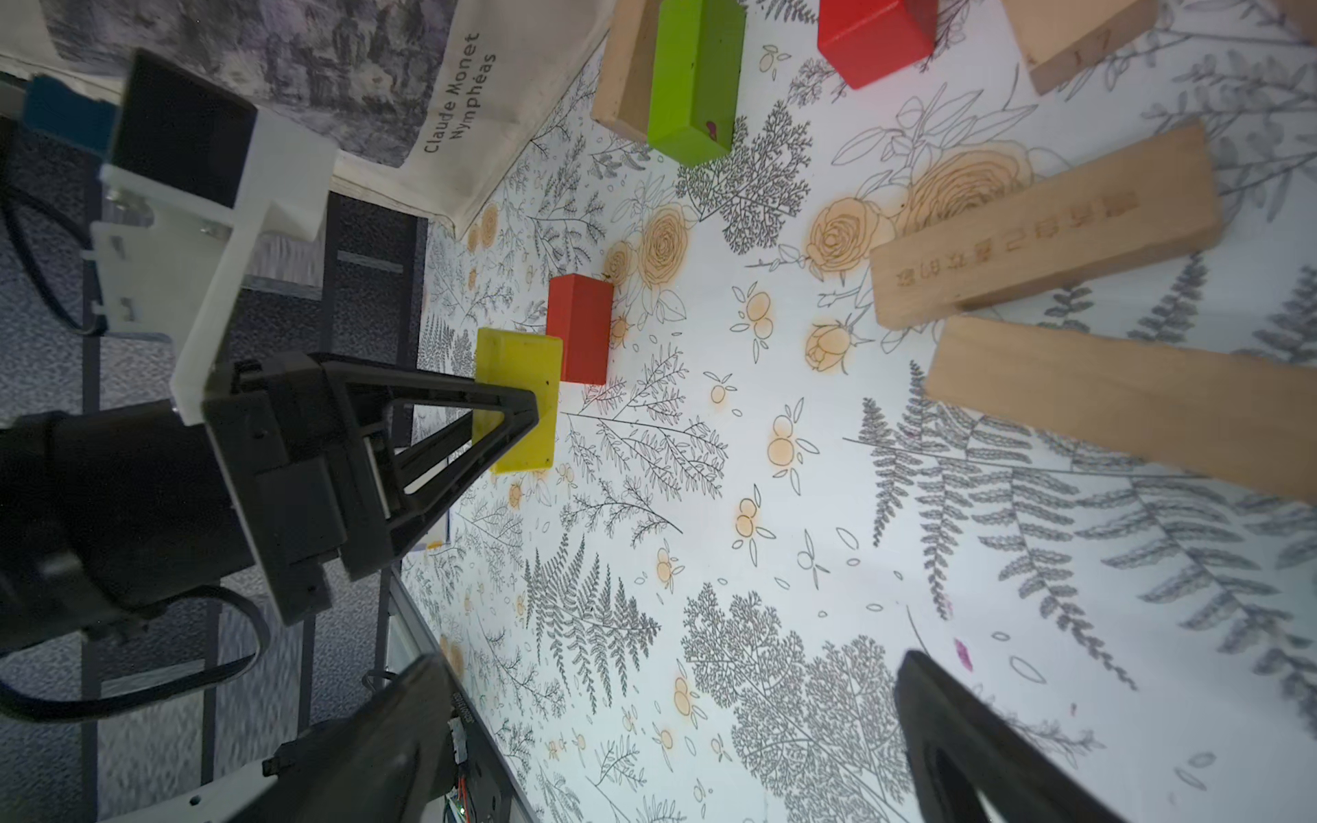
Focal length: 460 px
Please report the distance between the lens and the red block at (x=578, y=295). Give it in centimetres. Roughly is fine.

The red block at (x=578, y=295) sits about 27 cm away.

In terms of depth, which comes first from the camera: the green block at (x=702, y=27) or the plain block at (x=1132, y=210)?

The plain block is in front.

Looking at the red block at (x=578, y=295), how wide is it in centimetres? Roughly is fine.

roughly 4 cm

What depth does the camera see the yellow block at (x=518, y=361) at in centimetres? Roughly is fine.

20 cm from the camera.

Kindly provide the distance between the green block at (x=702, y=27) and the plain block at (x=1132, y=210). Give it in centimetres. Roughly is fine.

About 17 cm, straight-line.

